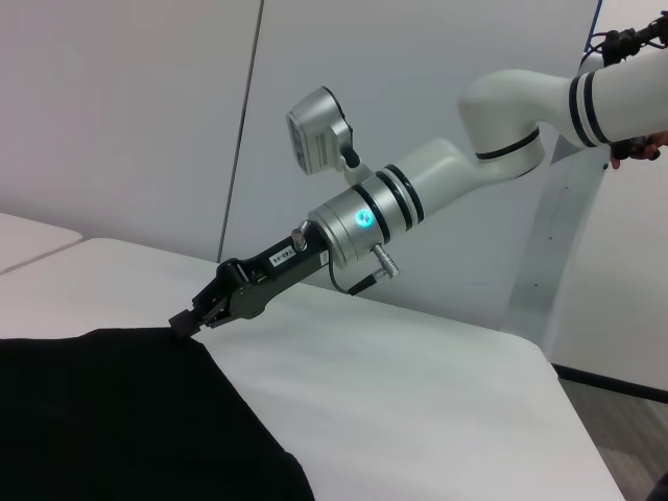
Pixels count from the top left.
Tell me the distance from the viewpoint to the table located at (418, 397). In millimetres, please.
554 millimeters
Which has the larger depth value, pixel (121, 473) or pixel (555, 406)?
pixel (555, 406)
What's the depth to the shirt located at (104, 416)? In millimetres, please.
413 millimeters
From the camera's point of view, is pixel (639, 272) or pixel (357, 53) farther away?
pixel (639, 272)
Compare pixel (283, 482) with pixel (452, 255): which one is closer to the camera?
pixel (283, 482)
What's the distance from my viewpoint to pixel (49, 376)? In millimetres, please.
446 millimeters
